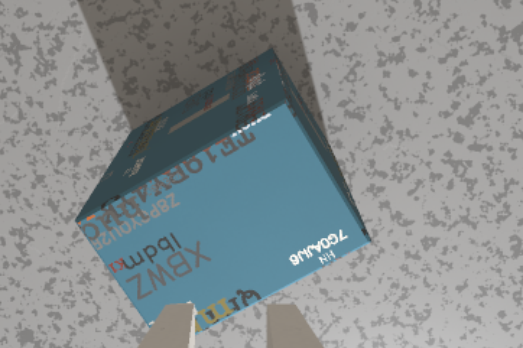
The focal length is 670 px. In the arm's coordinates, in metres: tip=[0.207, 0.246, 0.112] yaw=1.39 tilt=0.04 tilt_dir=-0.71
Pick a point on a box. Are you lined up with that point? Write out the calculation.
Box: at (223, 199)
Where the gripper would land: (237, 162)
Offset right in the picture ≈ -0.003 m
Offset up in the picture ≈ -0.010 m
Picture right, in the arm's axes = (cos(yaw), sin(yaw)) = (cos(1.39), sin(1.39)) = (0.180, 0.984)
Picture up, in the arm's axes = (-sin(yaw), cos(yaw)) = (-0.984, 0.180)
Move = offset right × picture right + offset up × picture up = -0.003 × (0.180, 0.984) + (-0.010) × (-0.984, 0.180) = (0.009, -0.005) m
New position = tip + move = (0.207, 0.246) + (0.009, -0.005) = (0.216, 0.241) m
Distance to move = √(0.009² + (-0.005)²) = 0.010 m
Lined up (within 0.02 m)? 0.010 < 0.02, so yes
